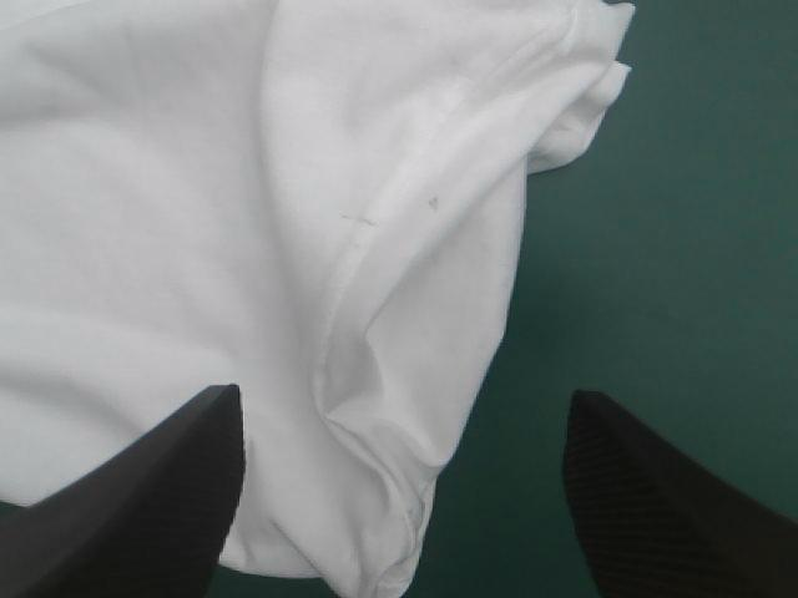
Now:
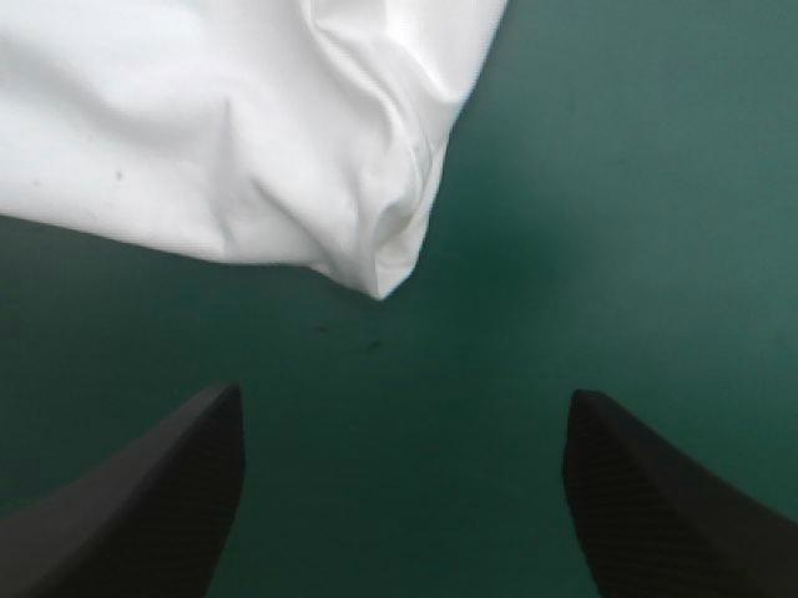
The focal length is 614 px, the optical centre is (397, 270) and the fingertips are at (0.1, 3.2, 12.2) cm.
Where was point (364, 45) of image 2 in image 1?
[365, 434]
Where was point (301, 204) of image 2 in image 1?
[312, 551]
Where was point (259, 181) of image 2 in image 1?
[277, 523]
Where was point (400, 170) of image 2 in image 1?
[396, 534]
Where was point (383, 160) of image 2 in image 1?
[382, 524]
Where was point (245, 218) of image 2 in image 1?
[263, 543]
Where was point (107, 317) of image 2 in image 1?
out of view
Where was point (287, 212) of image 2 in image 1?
[300, 551]
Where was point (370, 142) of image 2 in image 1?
[372, 503]
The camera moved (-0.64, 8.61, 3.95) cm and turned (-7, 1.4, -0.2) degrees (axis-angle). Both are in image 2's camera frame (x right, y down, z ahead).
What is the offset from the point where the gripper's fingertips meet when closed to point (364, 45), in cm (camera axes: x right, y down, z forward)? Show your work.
Same point in image 1: (365, 434)
Lens distortion: small
With the camera's turn undone = (365, 434) rotated by (7, -1.4, 0.2) degrees = (350, 356)
Shift in y = 356 - 45 = 311 px
Pixels from centre = 356 - 270 = 86 px
Depth = (focal length * move down - pixels from centre * move ahead) / shift = (614 * 8.61 - 86 * 3.95) / 311 = (5286.54 - 339.7) / 311 = 4946.84 / 311 = 15.9 cm
Right of the camera = (x - centre x) * depth / focal length = (364 - 397) * 15.9 / 614 = -0.9 cm
Down from the camera = (y - centre y) * depth / focal length = (45 - 270) * 15.9 / 614 = -5.8 cm
Offset = (right, down, depth) - fingertips = (-0.9, -5.8, 15.9) - (0.1, 3.2, 12.2) = (-1.0, -9.0, 3.7) cm
Between the fingers? no
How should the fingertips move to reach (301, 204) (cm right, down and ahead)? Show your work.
Same point in image 1: (312, 551)
Lens distortion: small
With the camera's turn undone = (312, 551) rotated by (7, -1.4, 0.2) degrees = (300, 465)
Shift in y = 465 - 204 = 261 px
Pixels from centre = 465 - 270 = 195 px
Depth = (focal length * move down - pixels from centre * move ahead) / shift = (614 * 8.61 - 195 * 3.95) / 261 = (5286.54 - 770.25) / 261 = 4516.29 / 261 = 17.3 cm
Right of the camera = (x - centre x) * depth / focal length = (301 - 397) * 17.3 / 614 = -2.7 cm
Down from the camera = (y - centre y) * depth / focal length = (204 - 270) * 17.3 / 614 = -1.9 cm
Offset = (right, down, depth) - fingertips = (-2.7, -1.9, 17.3) - (0.1, 3.2, 12.2) = (-2.8, -5.1, 5.1) cm
Between the fingers? no
